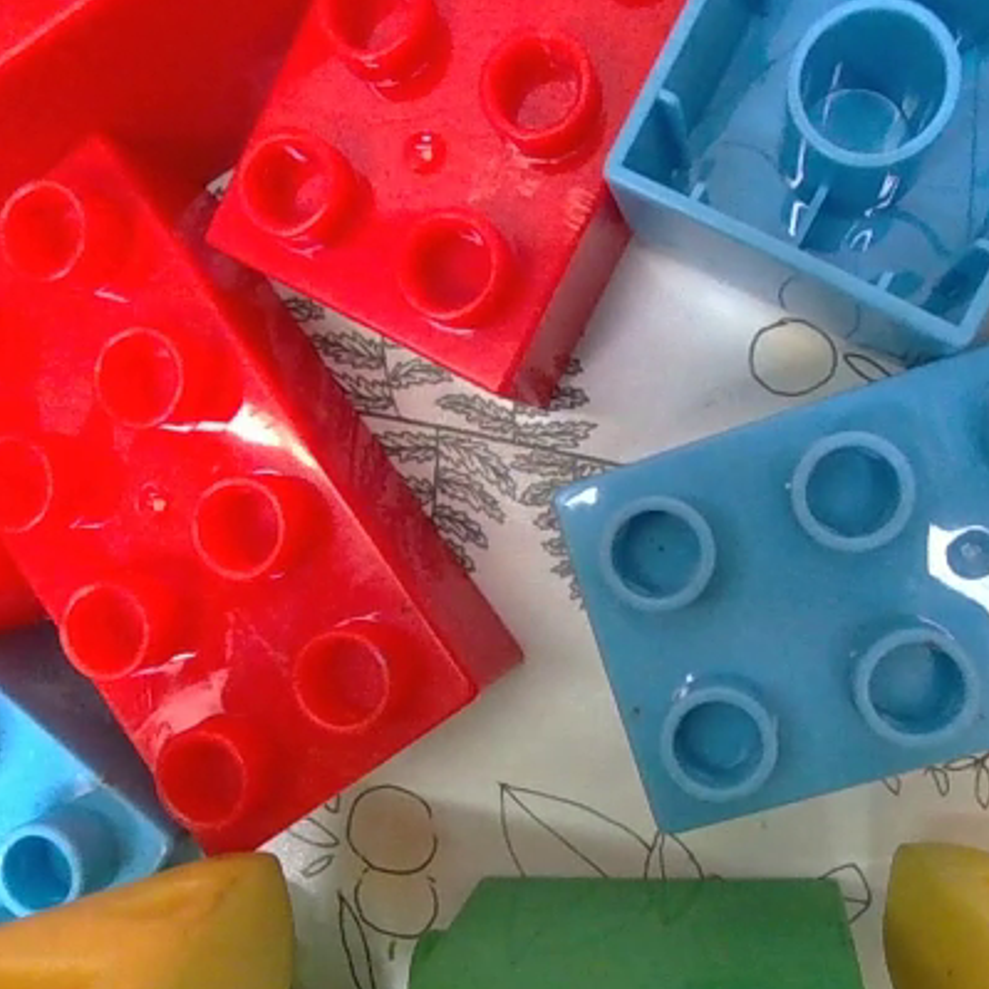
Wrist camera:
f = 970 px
If a spotlight crossed the photo starting at the right edge, would it light the blue brick located at 1,799 before or after lighting the centre?
Answer:
after
The blue brick located at 1,799 sits toward which compass direction, east or west, if this photo was taken with the camera level and looking south?
Answer:
east
